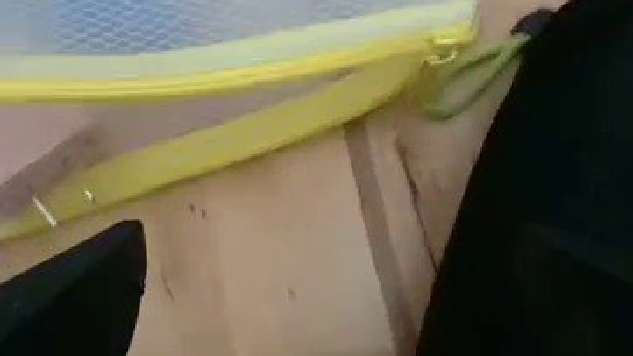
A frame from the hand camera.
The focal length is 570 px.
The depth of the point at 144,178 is 18.1 centimetres.
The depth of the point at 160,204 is 17.9 centimetres.
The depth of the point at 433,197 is 18.5 centimetres.
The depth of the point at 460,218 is 15.9 centimetres.
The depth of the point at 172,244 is 17.5 centimetres.
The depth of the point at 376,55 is 16.6 centimetres.
